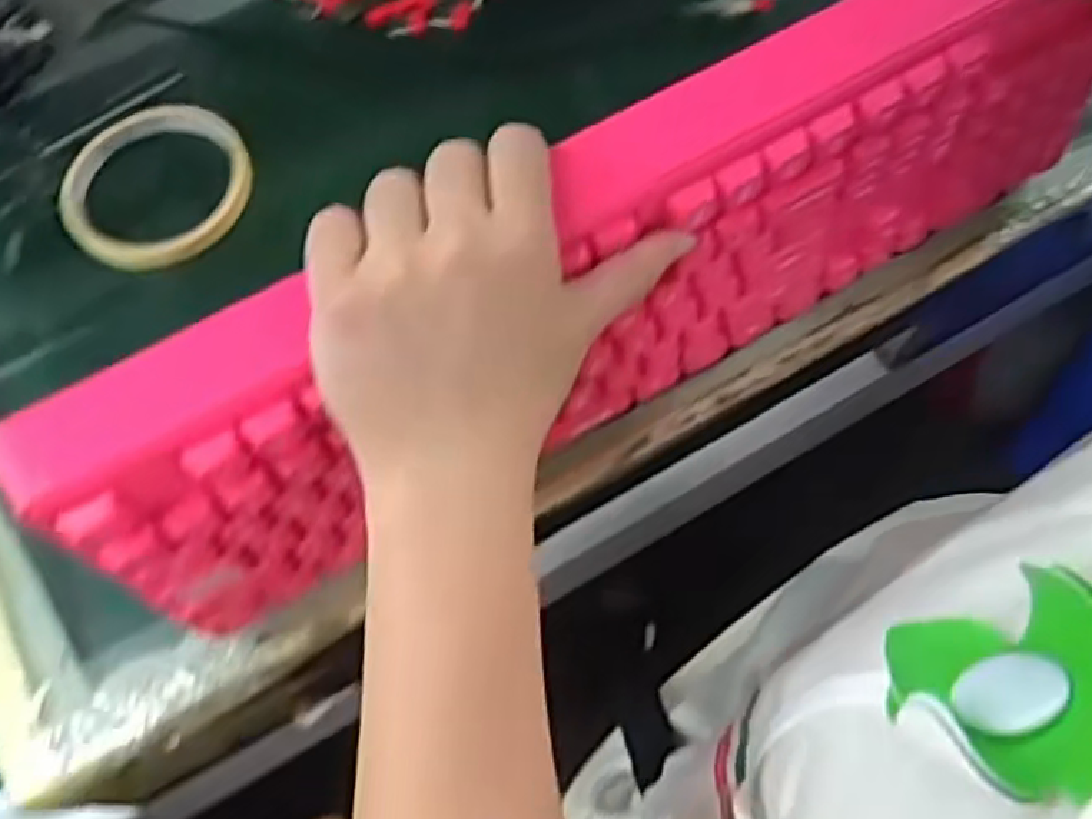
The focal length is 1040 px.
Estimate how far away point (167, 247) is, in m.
0.499
